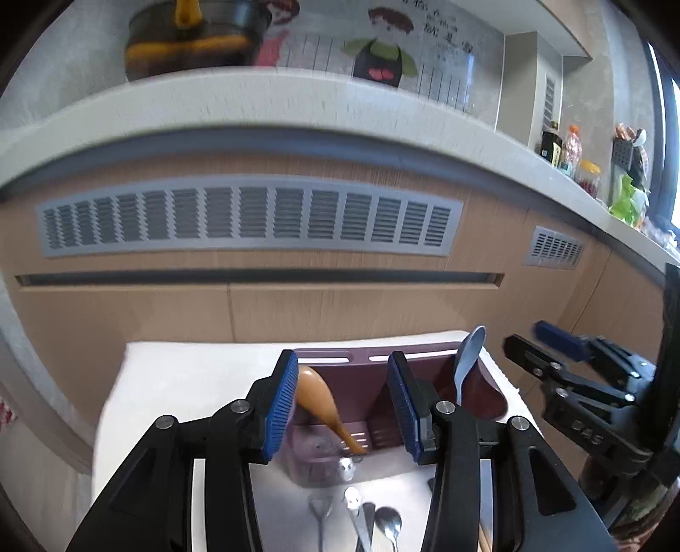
Seen from the camera, the purple utensil holder at (374,382) lies at a depth of 22 centimeters.
From the camera's viewpoint, the farther of the brown wooden spoon at (323,404) and the white cloth at (191,382) is the white cloth.
Measured from the camera, point (269,134) is 22 centimeters away.
Of the light blue spoon at (468,361) and point (185,283), nearest the camera position is the light blue spoon at (468,361).
The vector from the purple utensil holder at (374,382) to the light blue spoon at (468,361) has a length of 9 centimeters.
Depth comparison of point (504,336) and point (343,246): the farther is point (504,336).
In camera coordinates, point (341,345) has a depth of 37 centimeters.
Given point (321,479) and point (483,404), the farther one from the lens is point (483,404).
